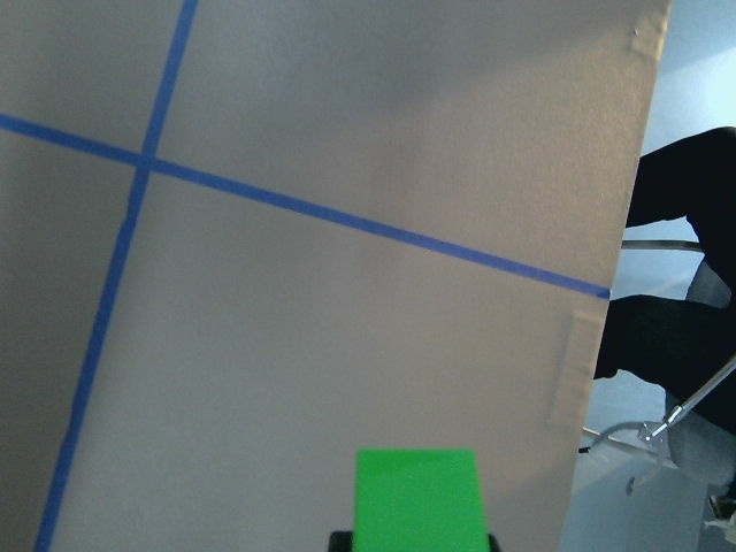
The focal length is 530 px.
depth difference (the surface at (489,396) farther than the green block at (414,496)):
30.7 centimetres
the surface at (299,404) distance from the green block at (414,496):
28.2 centimetres
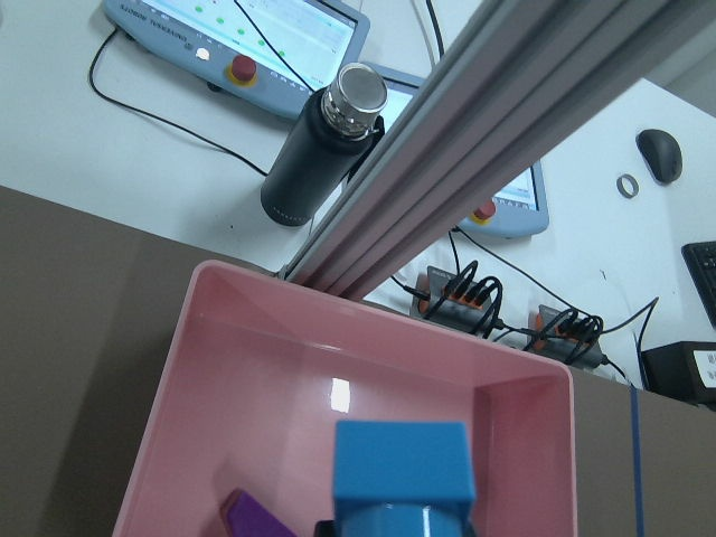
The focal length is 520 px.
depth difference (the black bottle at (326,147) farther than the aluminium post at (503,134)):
23.3 centimetres
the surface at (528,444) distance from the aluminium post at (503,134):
32.1 centimetres
